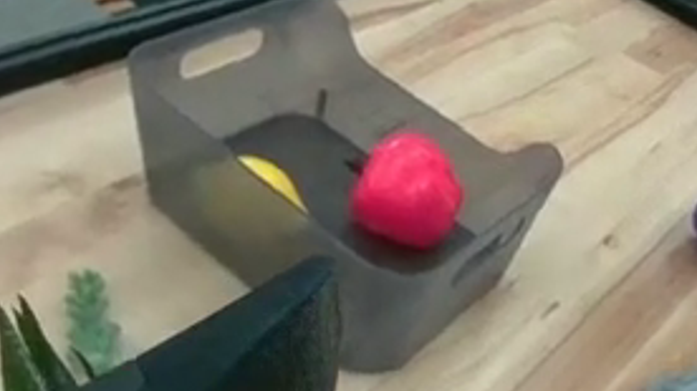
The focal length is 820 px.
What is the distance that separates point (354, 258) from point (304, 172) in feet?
0.527

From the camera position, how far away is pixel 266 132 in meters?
0.516

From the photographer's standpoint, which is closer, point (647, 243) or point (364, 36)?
point (647, 243)

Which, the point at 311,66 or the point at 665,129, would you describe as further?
the point at 665,129

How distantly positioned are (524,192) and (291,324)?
1.170 ft

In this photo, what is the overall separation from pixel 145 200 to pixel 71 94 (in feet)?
0.328

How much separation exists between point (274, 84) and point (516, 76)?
0.201m

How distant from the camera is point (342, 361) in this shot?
1.308 feet

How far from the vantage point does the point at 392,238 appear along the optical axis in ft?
1.458

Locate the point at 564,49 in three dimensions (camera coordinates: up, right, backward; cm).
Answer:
(12.2, 18.0, -65.7)

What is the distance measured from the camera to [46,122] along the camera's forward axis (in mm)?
497

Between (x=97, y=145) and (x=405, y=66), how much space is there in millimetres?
222

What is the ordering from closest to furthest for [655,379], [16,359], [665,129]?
1. [16,359]
2. [655,379]
3. [665,129]

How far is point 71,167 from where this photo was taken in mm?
473

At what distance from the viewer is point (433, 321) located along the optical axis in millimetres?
398

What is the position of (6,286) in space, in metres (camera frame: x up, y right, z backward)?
(-0.041, -0.155, -0.411)

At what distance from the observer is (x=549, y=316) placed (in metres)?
0.441

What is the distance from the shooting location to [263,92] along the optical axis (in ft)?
1.670

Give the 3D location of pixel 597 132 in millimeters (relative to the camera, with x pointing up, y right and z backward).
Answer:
(46, 182, -576)

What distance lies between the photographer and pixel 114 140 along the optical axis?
0.495 meters

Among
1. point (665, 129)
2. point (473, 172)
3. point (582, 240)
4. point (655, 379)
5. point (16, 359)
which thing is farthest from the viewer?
point (665, 129)

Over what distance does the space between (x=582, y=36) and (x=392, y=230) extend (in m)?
0.337

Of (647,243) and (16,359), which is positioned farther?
(647,243)
